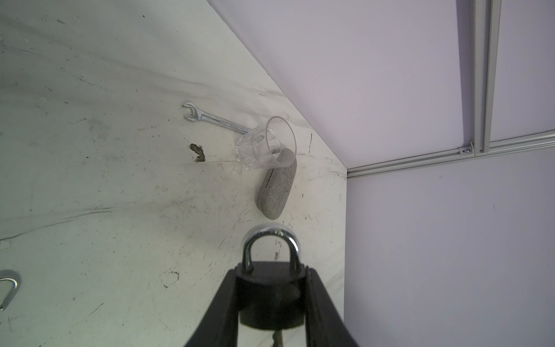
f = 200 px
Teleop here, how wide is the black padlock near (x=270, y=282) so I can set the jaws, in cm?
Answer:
Roughly 3.0 cm.
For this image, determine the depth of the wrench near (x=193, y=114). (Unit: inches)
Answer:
Estimated at 12.3 in.
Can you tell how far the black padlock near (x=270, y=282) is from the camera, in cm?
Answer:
The camera is 8.3 cm from the black padlock near (x=270, y=282).
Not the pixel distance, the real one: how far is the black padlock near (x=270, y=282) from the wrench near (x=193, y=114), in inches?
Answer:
It comes to 11.5 in.
